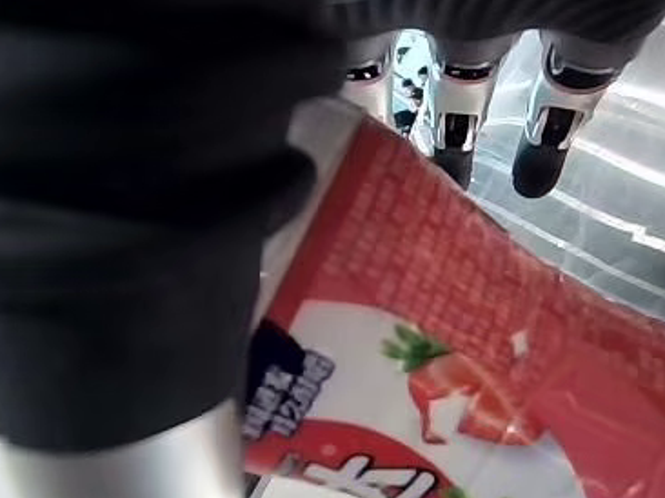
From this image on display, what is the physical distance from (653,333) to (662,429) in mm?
19

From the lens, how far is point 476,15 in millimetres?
82

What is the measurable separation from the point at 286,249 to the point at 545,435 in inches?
2.19

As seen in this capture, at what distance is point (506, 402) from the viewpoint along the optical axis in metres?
0.091

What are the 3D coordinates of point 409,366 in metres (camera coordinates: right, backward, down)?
(0.013, -0.088, 0.019)

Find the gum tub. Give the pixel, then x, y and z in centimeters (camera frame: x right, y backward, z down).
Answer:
[524,417], at (3.3, -9.1, 2.9)

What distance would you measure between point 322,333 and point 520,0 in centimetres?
5.7

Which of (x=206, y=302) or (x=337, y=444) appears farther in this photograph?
(x=337, y=444)

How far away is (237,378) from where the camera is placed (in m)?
0.070

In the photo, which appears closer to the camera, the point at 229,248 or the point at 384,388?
the point at 229,248

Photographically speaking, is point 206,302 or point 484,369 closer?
point 206,302

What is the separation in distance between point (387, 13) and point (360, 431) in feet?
0.211

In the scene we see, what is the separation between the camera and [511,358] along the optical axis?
9.2 centimetres

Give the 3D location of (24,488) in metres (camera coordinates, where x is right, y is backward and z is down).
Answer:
(-0.037, -0.066, 0.029)

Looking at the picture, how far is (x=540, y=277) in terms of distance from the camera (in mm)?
101

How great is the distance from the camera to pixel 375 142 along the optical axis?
0.294ft

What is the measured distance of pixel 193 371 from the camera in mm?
64

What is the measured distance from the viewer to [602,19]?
0.086 meters
